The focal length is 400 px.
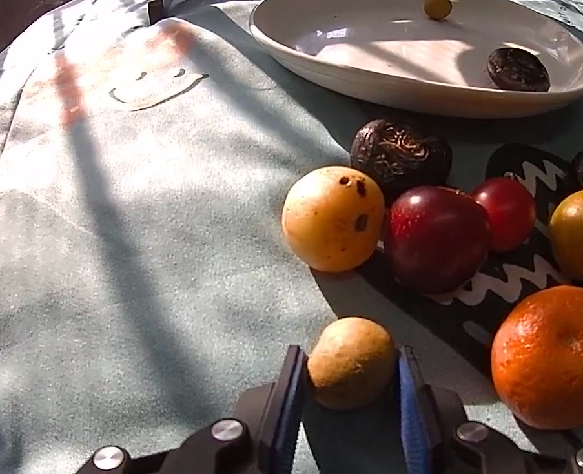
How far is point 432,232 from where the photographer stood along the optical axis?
0.12m

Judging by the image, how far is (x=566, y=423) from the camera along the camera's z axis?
0.09 meters

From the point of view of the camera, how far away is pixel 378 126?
168 millimetres

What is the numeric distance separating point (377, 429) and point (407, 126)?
0.13 m

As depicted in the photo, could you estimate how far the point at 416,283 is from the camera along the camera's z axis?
13.1 cm

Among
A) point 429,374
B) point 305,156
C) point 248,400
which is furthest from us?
point 305,156

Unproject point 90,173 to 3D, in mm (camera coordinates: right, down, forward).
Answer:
(-112, -35, 198)

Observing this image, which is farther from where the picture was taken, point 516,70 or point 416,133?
point 516,70

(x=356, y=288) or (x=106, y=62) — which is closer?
(x=356, y=288)

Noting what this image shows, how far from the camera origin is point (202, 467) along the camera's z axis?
6.7 centimetres

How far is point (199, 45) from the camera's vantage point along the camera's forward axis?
286 mm

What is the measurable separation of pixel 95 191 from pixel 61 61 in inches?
8.42

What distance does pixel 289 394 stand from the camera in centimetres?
9.5

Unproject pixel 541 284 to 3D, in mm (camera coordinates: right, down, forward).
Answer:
(101, 19, 138)

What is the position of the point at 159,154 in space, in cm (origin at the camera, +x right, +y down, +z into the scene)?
(-7.2, -4.5, 20.4)

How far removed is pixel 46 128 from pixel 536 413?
30.7 cm

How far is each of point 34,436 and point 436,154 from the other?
0.20 m

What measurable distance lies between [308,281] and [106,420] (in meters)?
0.09

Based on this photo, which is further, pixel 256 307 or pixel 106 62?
pixel 106 62

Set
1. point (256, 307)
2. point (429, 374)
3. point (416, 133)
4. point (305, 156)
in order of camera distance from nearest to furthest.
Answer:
point (429, 374), point (256, 307), point (416, 133), point (305, 156)

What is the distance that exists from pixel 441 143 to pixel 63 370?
7.32 inches

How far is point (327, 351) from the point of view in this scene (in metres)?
0.11

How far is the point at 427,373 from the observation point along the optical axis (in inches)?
4.82
